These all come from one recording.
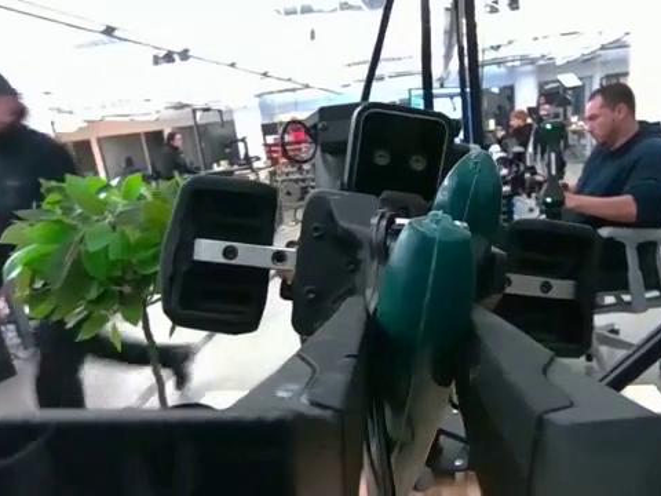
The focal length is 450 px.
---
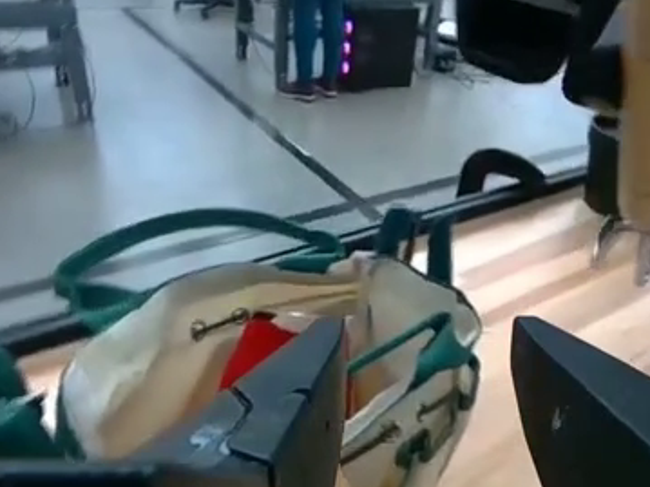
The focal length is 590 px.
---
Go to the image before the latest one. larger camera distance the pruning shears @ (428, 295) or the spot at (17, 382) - The spot at (17, 382).
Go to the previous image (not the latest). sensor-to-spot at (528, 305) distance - 19.9 centimetres.
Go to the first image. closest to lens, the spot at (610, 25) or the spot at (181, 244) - The spot at (181, 244).
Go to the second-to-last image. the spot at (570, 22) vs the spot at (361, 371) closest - The spot at (361, 371).
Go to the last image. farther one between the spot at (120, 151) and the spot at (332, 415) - The spot at (120, 151).
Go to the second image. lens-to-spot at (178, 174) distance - 262.9 centimetres.
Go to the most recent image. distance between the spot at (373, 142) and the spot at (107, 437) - 294.2 centimetres.
